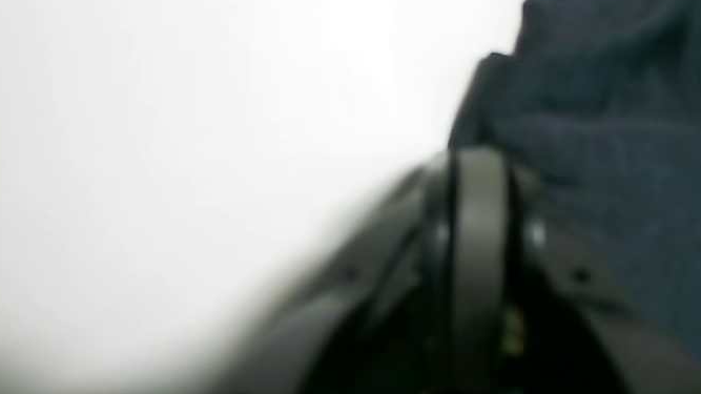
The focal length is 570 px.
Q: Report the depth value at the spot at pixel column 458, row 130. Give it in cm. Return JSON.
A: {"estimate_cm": 11.7}
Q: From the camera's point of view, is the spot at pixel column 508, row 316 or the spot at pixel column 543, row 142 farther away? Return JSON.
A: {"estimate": "spot at pixel column 543, row 142"}
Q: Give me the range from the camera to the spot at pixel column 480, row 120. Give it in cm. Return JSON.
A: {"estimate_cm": 11.8}
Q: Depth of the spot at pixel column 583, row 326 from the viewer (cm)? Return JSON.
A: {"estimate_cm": 7.3}
